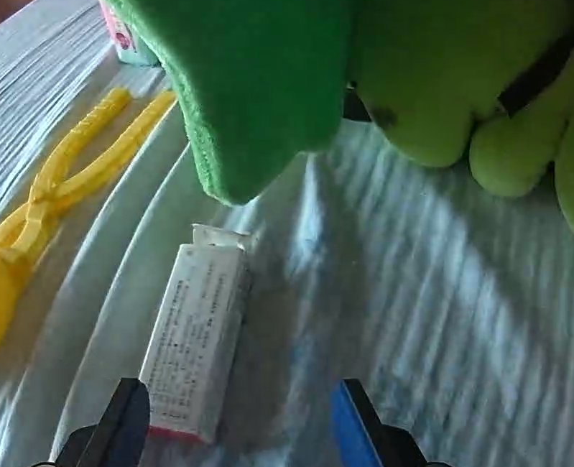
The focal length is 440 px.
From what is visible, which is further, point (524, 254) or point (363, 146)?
point (363, 146)

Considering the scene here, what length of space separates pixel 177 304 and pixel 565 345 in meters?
0.125

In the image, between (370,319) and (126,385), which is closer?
(126,385)

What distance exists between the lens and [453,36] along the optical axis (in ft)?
0.448

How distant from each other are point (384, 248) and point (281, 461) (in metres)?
0.075

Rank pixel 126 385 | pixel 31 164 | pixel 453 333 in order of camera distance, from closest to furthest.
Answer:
pixel 126 385
pixel 453 333
pixel 31 164

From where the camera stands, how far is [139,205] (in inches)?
6.81

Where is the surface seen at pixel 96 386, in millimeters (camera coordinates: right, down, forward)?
(-60, 48, 125)

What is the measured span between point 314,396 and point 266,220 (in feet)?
0.218

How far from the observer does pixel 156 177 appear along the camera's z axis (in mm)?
183

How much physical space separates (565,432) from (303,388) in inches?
3.22

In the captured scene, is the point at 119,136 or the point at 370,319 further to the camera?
the point at 119,136

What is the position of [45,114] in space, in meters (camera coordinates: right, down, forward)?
(-0.146, -0.077, 0.238)

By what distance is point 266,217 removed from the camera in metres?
0.161

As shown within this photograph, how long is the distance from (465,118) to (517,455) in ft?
0.379

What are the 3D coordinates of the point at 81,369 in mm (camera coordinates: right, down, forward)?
(-67, 44, 129)

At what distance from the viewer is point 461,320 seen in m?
0.127

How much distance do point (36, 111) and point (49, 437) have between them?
0.210m

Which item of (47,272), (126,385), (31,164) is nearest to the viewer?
(126,385)

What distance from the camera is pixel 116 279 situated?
0.493ft

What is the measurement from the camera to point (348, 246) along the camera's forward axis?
0.486 feet

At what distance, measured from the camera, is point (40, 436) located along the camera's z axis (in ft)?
0.375

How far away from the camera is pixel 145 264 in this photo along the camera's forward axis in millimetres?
153
